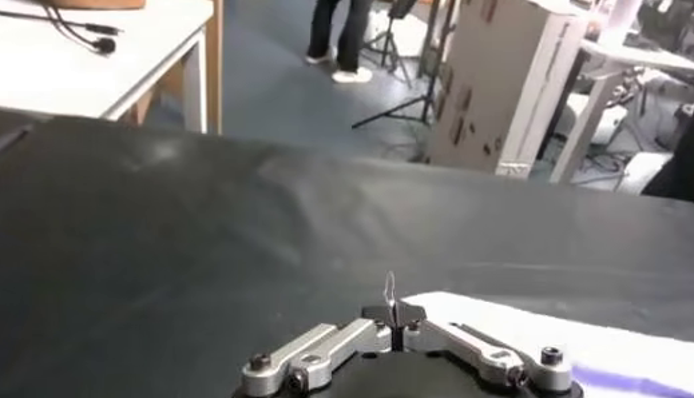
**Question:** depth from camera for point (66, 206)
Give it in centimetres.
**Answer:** 38.5cm.

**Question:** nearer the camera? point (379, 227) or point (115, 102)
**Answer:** Point (379, 227).

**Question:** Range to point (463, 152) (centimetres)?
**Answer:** Close to 159.6cm.

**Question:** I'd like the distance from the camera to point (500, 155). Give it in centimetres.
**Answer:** The depth is 129.4cm.

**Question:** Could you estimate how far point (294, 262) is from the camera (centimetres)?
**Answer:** That's 36.2cm.

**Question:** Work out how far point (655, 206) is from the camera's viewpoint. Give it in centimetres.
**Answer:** Its depth is about 53.2cm.

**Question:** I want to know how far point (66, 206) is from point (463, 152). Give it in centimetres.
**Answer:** Roughly 139.3cm.

